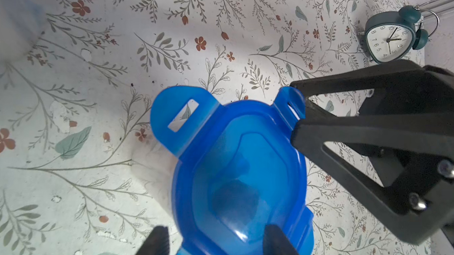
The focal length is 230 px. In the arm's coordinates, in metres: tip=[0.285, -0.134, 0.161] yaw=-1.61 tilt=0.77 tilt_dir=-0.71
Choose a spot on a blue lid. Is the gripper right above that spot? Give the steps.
Blue lid: at (239, 188)
Where the gripper would land: (222, 236)
Offset right in the picture ≈ 0.023 m
Offset up in the picture ≈ 0.013 m
Picture right, in the arm's axes = (cos(yaw), sin(yaw)) = (cos(-1.61), sin(-1.61)) = (-0.039, -0.999)
Picture up, in the arm's axes = (-sin(yaw), cos(yaw)) = (0.999, -0.039)
Move = offset right × picture right + offset up × picture up = 0.023 × (-0.039, -0.999) + 0.013 × (0.999, -0.039) = (0.012, -0.023) m
New position = tip + move = (0.285, -0.134) + (0.012, -0.023) = (0.297, -0.157) m
Distance to move = √(0.012² + (-0.023)²) = 0.026 m
Lined up (within 0.02 m)? 0.026 ≥ 0.02, so no
